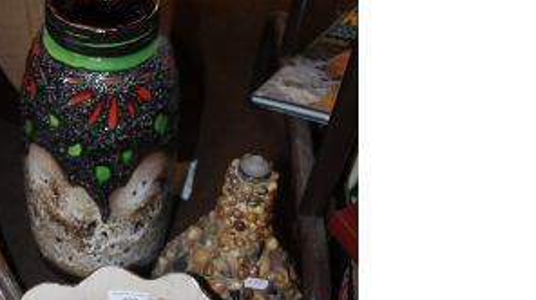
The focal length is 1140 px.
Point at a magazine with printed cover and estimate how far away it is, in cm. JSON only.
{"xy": [312, 75], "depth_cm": 125.9}
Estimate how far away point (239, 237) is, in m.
0.959
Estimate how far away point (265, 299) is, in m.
0.998
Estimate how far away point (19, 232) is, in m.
1.283
